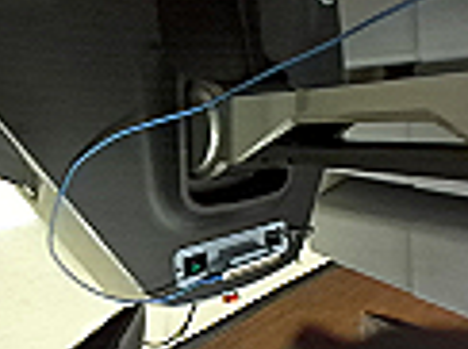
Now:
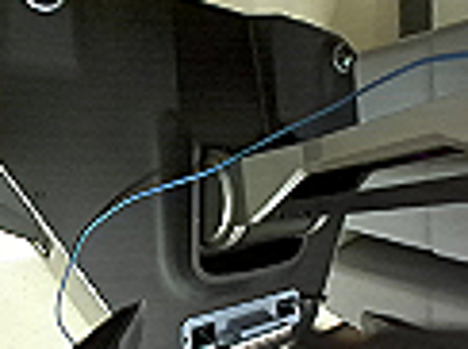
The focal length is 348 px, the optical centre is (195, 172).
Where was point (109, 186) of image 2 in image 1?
[94, 119]
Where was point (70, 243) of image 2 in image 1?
[59, 176]
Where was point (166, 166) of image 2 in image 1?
[151, 99]
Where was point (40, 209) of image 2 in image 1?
[24, 142]
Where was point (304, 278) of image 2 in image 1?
[291, 209]
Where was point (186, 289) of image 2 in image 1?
[176, 221]
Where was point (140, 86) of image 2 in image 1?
[118, 16]
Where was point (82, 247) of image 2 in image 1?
[71, 181]
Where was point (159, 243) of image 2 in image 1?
[148, 177]
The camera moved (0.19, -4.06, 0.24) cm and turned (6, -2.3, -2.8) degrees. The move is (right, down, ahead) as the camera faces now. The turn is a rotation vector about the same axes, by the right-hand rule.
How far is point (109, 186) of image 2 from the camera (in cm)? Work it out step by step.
Match in image 1: (94, 119)
Lens distortion: small
Without the rotation = (94, 119) rotated by (-6, 2.3, 2.8) degrees = (112, 152)
Parallax in y = 152 - 186 = -34 px
Pixels from centre = 152 - 172 = -20 px
Depth = (focal length · move down - pixels from centre · move ahead) / parallax = (348 · (-4.06) - (-20) · 0.24) / (-34) = (-1412.88 - (-4.8)) / (-34) = -1408.08 / (-34) = 41.4 cm
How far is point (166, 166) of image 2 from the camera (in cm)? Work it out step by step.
Match in image 1: (151, 99)
Lens distortion: small
Without the rotation = (151, 99) rotated by (-6, 2.3, 2.8) degrees = (168, 135)
Parallax in y = 135 - 166 = -31 px
Pixels from centre = 135 - 172 = -37 px
Depth = (focal length · move down - pixels from centre · move ahead) / parallax = (348 · (-4.06) - (-37) · 0.24) / (-31) = (-1412.88 - (-8.88)) / (-31) = -1404 / (-31) = 45.3 cm
